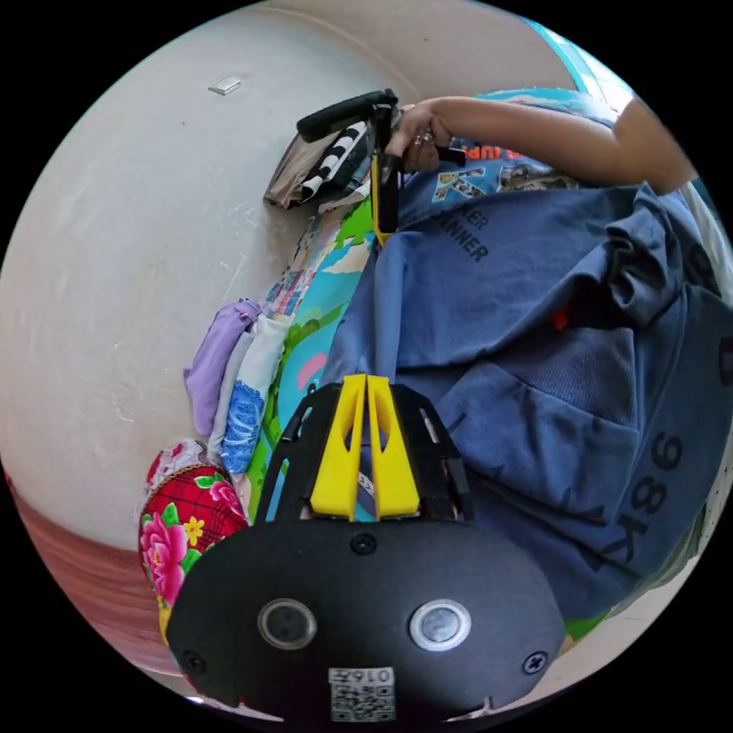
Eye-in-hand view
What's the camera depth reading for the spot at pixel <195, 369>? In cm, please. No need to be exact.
52
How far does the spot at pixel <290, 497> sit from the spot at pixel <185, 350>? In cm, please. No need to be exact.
83
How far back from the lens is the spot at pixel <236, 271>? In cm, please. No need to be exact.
64
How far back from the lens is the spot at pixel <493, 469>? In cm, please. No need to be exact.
13
